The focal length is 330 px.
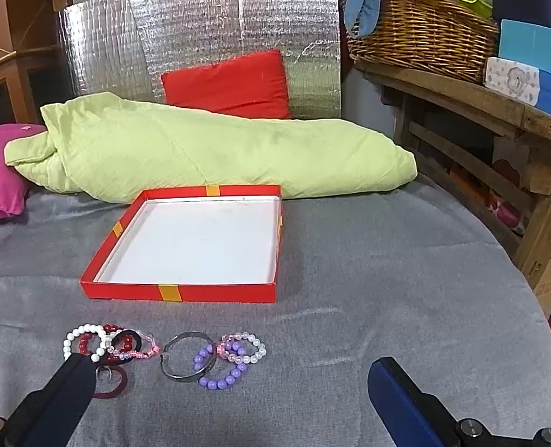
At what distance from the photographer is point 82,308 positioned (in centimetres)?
37.1

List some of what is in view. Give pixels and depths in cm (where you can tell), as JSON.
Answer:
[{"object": "wooden shelf", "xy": [518, 114]}, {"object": "shallow red box", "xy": [189, 293], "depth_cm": 37.3}, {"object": "purple bead bracelet", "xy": [219, 368]}, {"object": "green quilt", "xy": [214, 151], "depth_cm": 58.0}, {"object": "white bead bracelet", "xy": [83, 342]}, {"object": "red cushion", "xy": [230, 85], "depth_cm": 99.9}]

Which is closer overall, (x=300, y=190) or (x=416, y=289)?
(x=416, y=289)

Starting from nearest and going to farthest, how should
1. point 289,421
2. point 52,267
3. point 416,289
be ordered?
point 289,421, point 416,289, point 52,267

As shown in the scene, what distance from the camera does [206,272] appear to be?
0.424m

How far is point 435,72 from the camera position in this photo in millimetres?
668

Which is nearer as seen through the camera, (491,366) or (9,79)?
(491,366)

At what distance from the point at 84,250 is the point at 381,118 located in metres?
1.107

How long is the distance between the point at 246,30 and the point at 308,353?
1.031m

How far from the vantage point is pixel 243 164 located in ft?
1.911

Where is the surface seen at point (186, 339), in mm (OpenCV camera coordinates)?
(-95, 126, 332)

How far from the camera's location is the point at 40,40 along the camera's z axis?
0.820 meters

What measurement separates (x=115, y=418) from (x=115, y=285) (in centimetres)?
17.5

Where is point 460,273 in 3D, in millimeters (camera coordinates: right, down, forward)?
(276, 65, 425)

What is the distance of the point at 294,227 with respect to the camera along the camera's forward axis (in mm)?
522

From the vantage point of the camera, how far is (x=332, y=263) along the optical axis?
44.9 centimetres

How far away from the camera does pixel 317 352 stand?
1.045 ft

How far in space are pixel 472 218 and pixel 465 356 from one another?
0.337 meters
